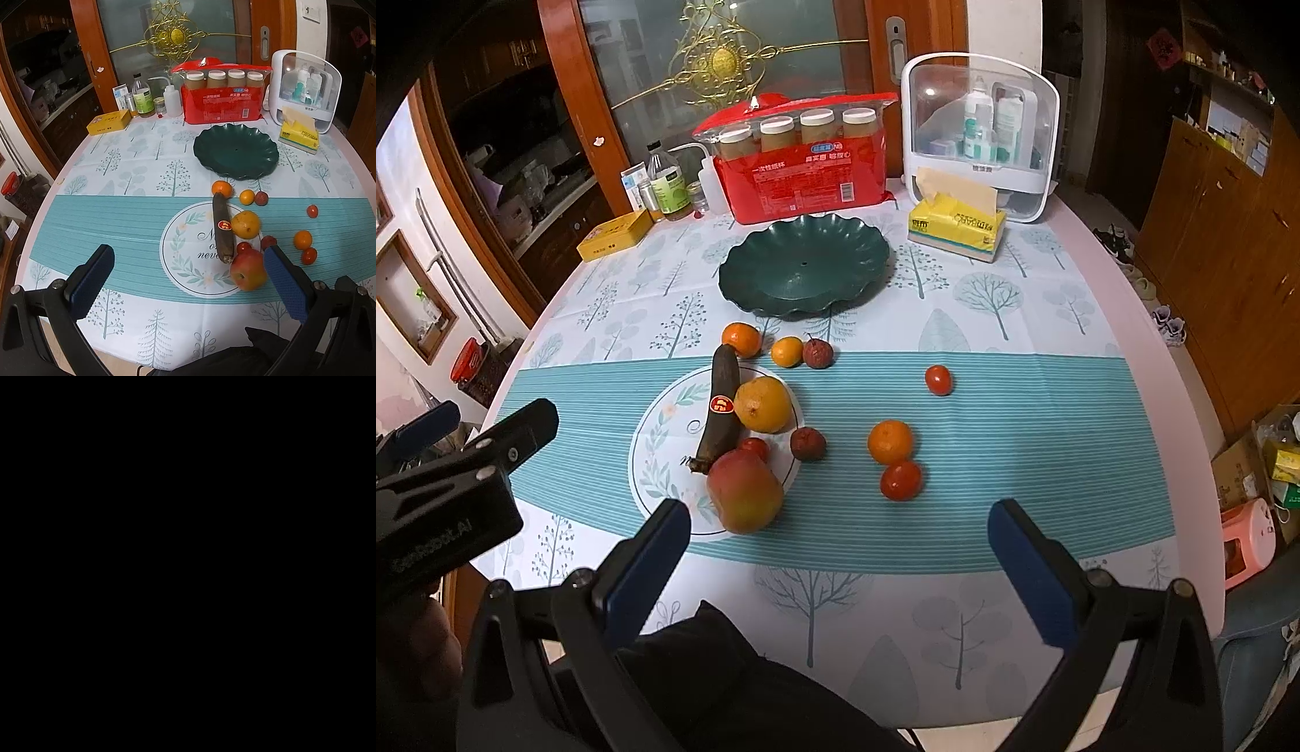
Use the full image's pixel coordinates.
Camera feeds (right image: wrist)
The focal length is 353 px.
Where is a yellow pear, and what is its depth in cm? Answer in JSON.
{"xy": [764, 403], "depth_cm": 31.2}
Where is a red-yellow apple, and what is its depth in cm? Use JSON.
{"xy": [744, 491], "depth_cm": 25.5}
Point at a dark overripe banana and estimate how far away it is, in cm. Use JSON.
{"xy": [721, 400], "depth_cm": 33.3}
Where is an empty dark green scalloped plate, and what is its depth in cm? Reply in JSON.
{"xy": [803, 267], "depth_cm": 48.1}
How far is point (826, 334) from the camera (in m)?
0.41
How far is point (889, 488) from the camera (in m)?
0.28
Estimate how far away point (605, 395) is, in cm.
40.0
